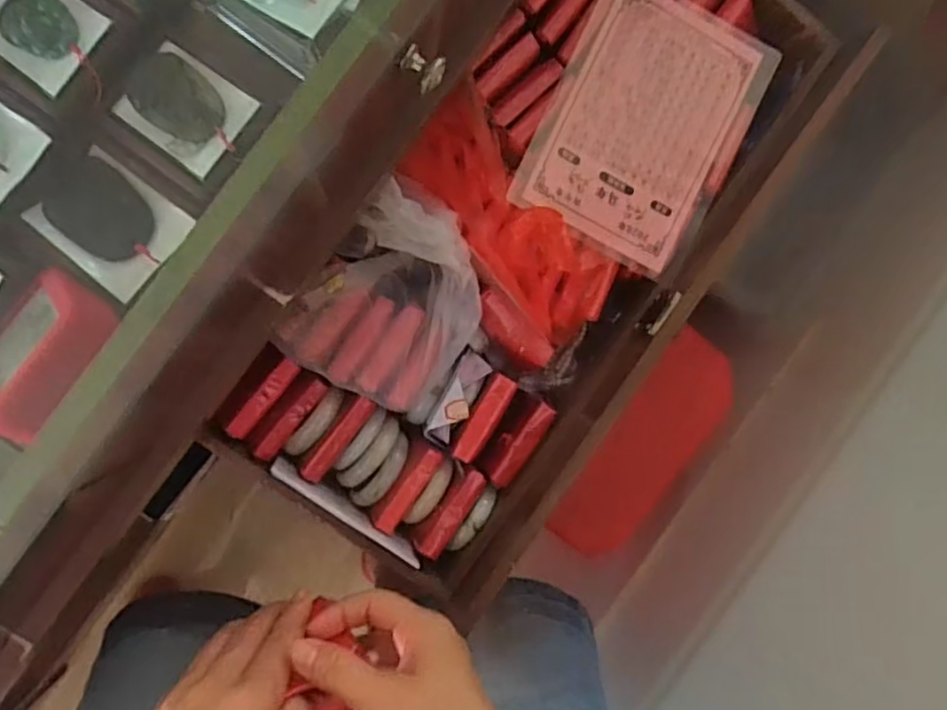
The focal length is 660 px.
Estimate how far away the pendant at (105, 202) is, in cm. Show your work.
Endpoints: (59, 177), (144, 247)
Physical size ≈ 5.6 cm
Size in the image = √((144 - 59)² + (247 - 177)²) = 110 px
Distance = focal length · physical size / size in the image = 660 · 5.6 / 110 = 33.6 cm
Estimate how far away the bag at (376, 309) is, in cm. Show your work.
Endpoints: (454, 220), (332, 385)
Physical size ≈ 15.5 cm
Size in the image = √((454 - 332)² + (385 - 220)²) = 205 px
Distance = focal length · physical size / size in the image = 660 · 15.5 / 205 = 49.9 cm
